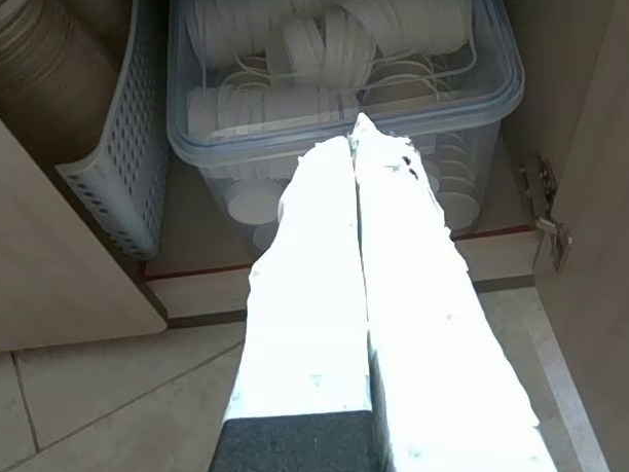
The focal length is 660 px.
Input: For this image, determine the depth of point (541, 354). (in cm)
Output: 73.7 cm.
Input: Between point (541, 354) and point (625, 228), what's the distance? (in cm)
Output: approx 30.7 cm
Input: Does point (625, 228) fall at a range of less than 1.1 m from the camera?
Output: yes
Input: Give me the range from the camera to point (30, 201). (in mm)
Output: The depth is 511 mm.
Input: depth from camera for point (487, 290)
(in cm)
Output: Roughly 78.1 cm from the viewpoint.
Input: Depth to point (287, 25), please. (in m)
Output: About 0.621 m.
